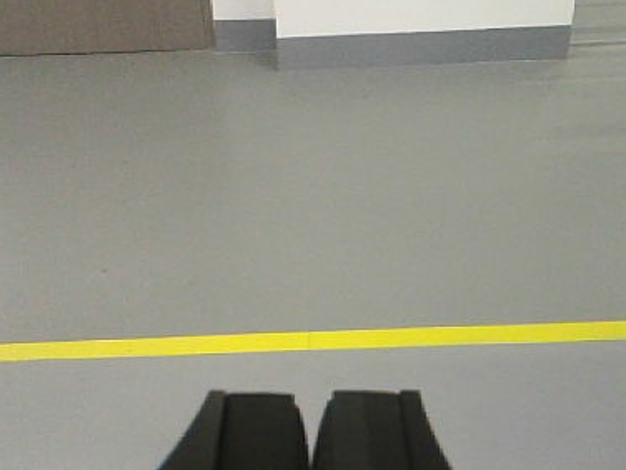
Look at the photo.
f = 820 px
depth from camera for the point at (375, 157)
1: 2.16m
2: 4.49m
1
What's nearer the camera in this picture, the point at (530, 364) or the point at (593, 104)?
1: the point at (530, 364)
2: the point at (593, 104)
1
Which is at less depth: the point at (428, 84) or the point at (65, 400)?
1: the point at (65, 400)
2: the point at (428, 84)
1
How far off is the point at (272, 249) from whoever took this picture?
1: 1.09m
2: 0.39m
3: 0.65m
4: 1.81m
4
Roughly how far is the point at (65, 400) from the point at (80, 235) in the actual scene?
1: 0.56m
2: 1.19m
1
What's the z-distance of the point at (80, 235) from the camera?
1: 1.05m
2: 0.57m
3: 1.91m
3
